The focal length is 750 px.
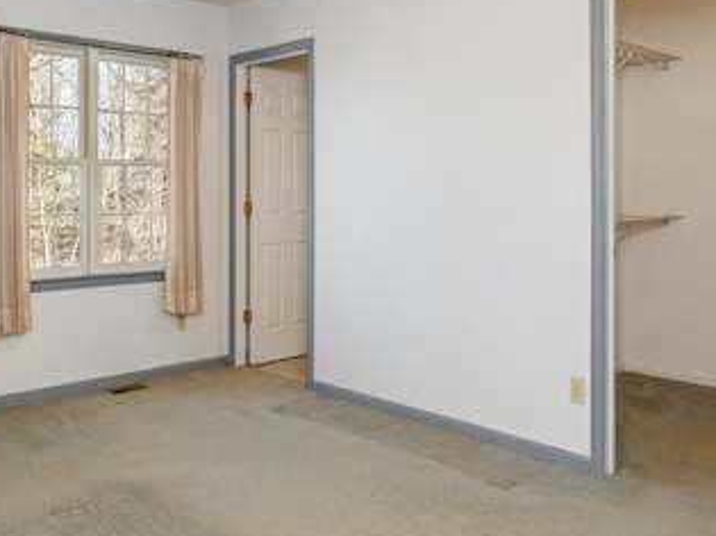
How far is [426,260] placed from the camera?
13.8 ft

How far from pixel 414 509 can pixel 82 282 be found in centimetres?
251

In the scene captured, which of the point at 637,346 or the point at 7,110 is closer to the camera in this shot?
the point at 7,110

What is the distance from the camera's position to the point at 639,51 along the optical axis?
476cm

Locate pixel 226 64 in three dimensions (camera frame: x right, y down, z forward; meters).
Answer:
(-0.95, -1.48, 5.22)

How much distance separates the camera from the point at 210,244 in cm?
525

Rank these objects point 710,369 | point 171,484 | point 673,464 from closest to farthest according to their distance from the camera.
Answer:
point 171,484
point 673,464
point 710,369

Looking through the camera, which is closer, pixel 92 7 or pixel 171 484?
pixel 171 484

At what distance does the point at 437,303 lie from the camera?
419 centimetres

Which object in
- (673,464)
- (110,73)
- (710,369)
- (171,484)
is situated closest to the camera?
(171,484)

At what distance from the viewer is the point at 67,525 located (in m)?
2.76

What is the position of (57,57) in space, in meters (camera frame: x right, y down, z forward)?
(-1.84, -1.29, 4.27)

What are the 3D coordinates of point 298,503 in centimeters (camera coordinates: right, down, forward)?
(-26, 94, 313)

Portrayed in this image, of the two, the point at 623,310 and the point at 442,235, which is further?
the point at 623,310

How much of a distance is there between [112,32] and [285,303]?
2.34 m

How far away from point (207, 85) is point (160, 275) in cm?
139

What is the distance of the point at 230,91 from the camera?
17.1ft

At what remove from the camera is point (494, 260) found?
3932mm

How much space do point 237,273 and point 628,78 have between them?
3042 millimetres

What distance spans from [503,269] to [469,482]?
1.05m

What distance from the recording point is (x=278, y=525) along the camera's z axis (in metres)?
2.91

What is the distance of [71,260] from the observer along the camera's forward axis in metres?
4.48

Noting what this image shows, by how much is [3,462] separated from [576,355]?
8.80ft
